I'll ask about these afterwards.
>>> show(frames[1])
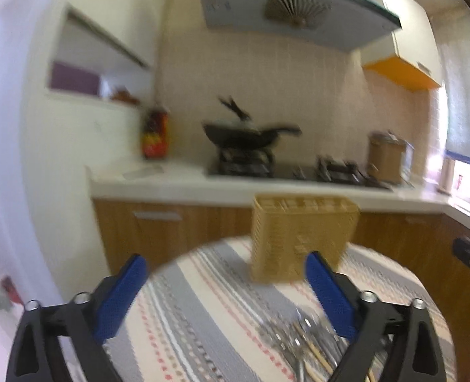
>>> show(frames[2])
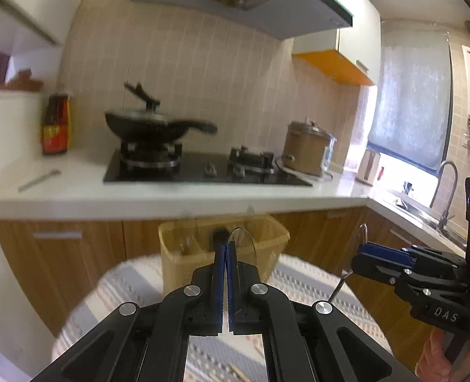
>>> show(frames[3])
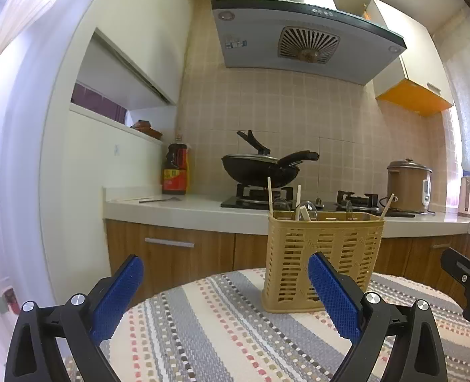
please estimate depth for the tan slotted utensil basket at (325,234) 0.248 m
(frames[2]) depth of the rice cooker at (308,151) 0.951 m
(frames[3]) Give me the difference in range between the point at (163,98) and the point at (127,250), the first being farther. 0.432 m
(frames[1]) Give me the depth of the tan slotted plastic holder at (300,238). 0.305 m
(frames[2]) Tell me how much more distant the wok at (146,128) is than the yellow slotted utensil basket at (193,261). 0.309 m
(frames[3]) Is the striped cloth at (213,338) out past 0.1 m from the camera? Yes
